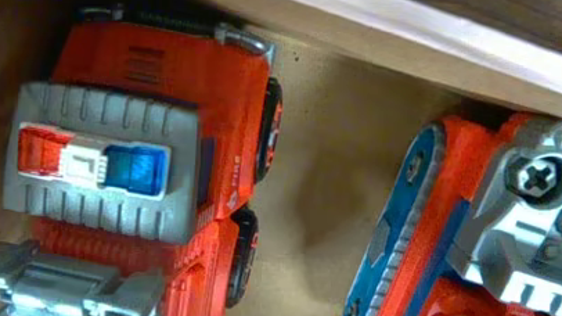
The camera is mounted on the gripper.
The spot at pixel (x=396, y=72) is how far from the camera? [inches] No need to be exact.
Approx. 6 inches.
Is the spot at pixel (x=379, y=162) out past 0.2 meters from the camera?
No.
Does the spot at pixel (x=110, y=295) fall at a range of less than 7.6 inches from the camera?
Yes.
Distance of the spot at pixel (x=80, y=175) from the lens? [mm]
Approx. 88 millimeters.
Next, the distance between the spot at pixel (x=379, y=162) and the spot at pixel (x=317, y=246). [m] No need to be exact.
Approx. 0.04 meters.
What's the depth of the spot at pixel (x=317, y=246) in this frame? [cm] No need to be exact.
Approx. 16 centimeters.
